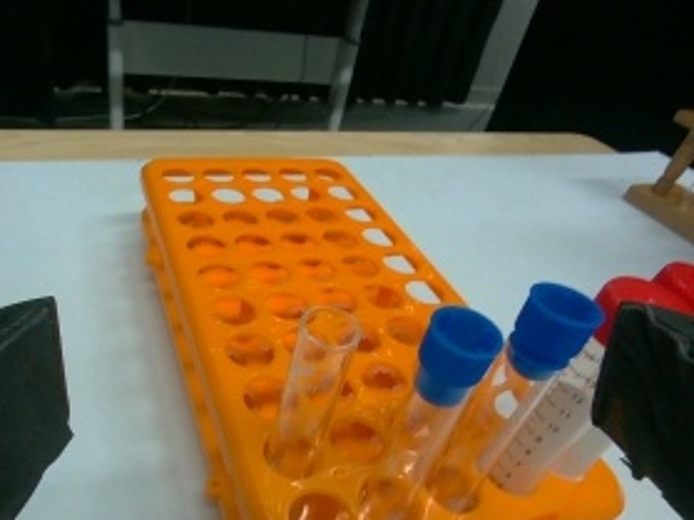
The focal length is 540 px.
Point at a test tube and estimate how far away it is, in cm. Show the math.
Pixel: (327, 329)
Endpoints: (287, 385), (335, 398)
Apparent size = sqrt((335 - 287)^2 + (398 - 385)^2) = 50 px
Actual size ≈ 1.3 cm
Distance from the camera = focal length * actual size / apparent size = 540 * 1.3 / 50 = 14.0 cm
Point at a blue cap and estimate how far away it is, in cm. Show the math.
Pixel: (458, 347)
Endpoints: (422, 397), (478, 315)
Apparent size = sqrt((478 - 422)^2 + (397 - 315)^2) = 99 px
Actual size ≈ 2.3 cm
Distance from the camera = focal length * actual size / apparent size = 540 * 2.3 / 99 = 12.5 cm
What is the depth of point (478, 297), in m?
0.334
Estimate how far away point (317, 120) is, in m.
2.194
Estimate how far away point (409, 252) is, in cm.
26.9
